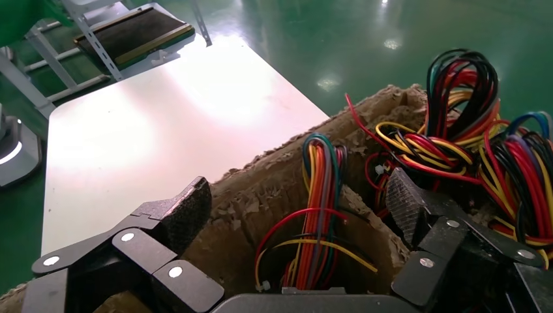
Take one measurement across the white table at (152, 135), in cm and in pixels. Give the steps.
Real span ≈ 59.4 cm
Endpoints: (45, 192), (275, 70)
Span in pixels = √((275 - 45)² + (192 - 70)²) = 260 px
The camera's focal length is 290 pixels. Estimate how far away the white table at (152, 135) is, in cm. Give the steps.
Depth = focal length · real span / span in pixels = 290 · 59.4 / 260 = 66.3 cm
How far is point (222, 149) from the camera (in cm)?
59.4
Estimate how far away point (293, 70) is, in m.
2.014
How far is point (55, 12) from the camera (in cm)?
101.5
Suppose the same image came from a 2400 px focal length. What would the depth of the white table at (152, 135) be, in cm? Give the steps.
Depth = focal length · real span / span in pixels = 2400 · 59.4 / 260 = 548.3 cm
